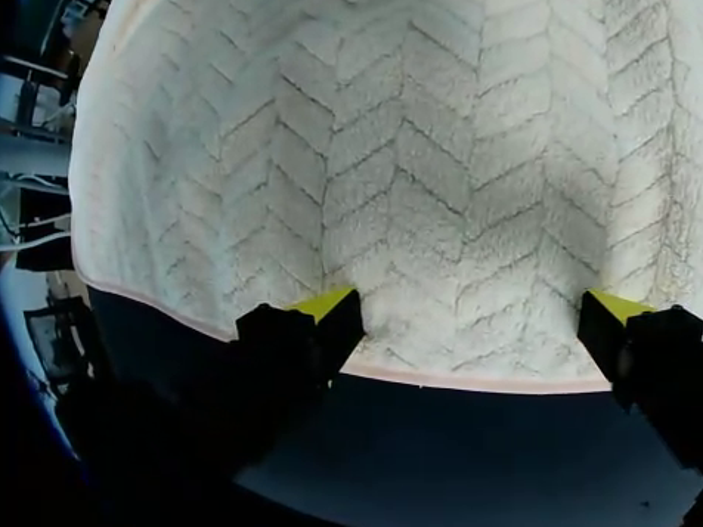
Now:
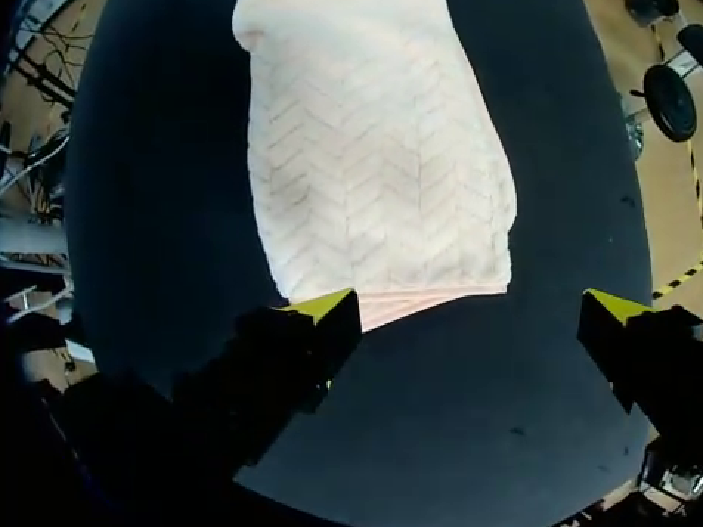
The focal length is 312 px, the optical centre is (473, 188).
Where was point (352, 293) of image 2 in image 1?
on the gripper
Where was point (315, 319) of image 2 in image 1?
on the gripper
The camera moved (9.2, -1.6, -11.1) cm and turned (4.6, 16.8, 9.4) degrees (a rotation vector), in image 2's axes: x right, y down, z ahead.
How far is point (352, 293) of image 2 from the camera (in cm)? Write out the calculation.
Same point in image 1: it moves with the camera, so can't triangulate
Depth by eye ≈ 9.8 cm
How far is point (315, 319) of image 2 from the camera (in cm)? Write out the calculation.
Same point in image 1: it moves with the camera, so can't triangulate
Depth by eye ≈ 7.3 cm
